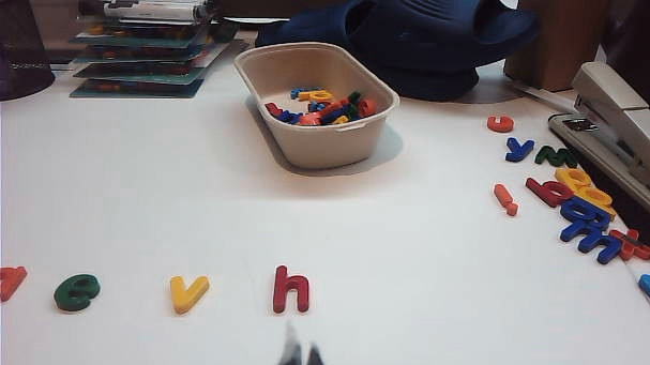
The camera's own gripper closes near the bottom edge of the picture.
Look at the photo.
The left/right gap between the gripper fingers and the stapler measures 21.2 centimetres to the right.
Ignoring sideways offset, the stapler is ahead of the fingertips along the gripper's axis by 28.7 centimetres.
